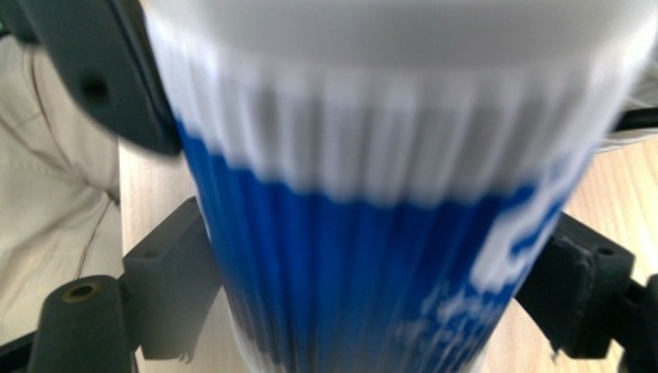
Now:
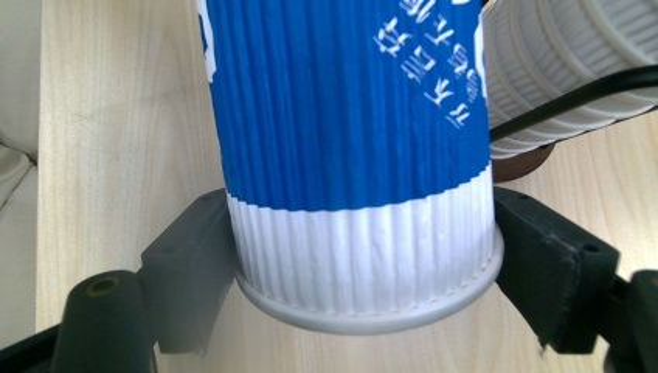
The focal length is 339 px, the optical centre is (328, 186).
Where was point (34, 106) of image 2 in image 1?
[111, 150]
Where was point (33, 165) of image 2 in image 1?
[113, 201]
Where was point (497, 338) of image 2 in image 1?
[534, 350]
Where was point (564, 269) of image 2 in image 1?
on the gripper
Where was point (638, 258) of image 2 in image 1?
out of view
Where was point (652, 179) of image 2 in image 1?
out of view
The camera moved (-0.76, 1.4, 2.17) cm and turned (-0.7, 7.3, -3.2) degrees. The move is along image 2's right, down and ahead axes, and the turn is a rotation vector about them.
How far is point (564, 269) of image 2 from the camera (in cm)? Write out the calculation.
Match in image 1: it moves with the camera, so can't triangulate
Depth by eye ≈ 6.5 cm
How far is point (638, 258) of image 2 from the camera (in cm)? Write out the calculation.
Match in image 1: out of view, so can't triangulate
Depth by eye ≈ 23.2 cm
